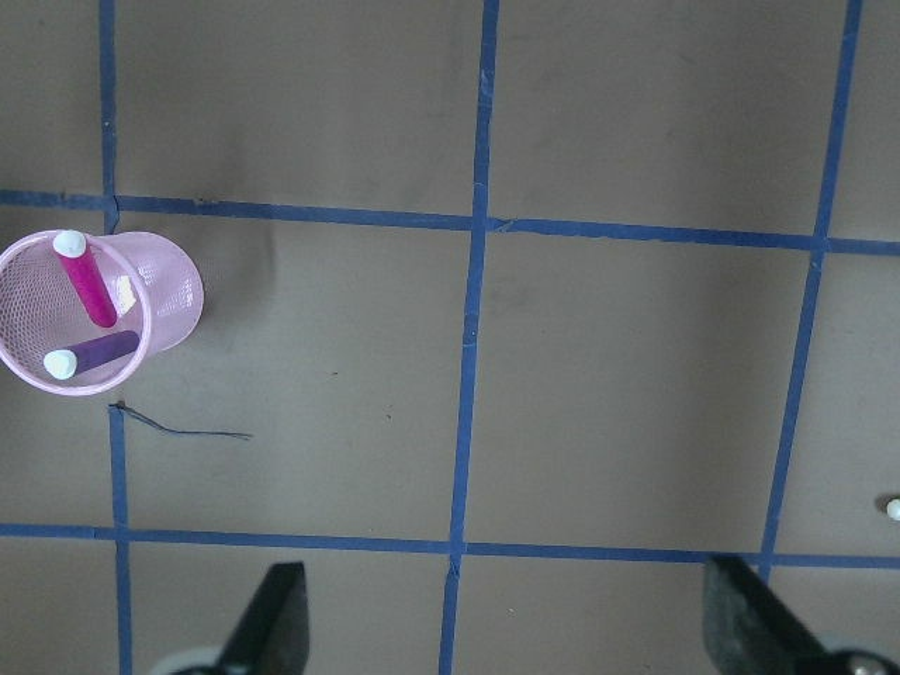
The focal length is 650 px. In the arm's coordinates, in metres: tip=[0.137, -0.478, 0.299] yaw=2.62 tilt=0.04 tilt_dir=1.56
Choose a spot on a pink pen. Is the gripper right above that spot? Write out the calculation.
Pink pen: pixel (71, 245)
Spot straight below the gripper: (461, 362)
Offset right in the picture ≈ -0.196 m
Offset up in the picture ≈ 0.086 m
Picture right, in the arm's axes = (cos(yaw), sin(yaw)) = (cos(2.62), sin(2.62)) = (-0.867, 0.498)
Picture up, in the arm's axes = (-sin(yaw), cos(yaw)) = (-0.498, -0.867)
Move = offset right × picture right + offset up × picture up = -0.196 × (-0.867, 0.498) + 0.086 × (-0.498, -0.867) = (0.127, -0.172) m
Goal = tip + move = (0.137, -0.478) + (0.127, -0.172) = (0.264, -0.650) m
Distance to move = √(0.127² + (-0.172)²) = 0.214 m
Lined up (within 0.02 m)? 0.214 ≥ 0.02, so no
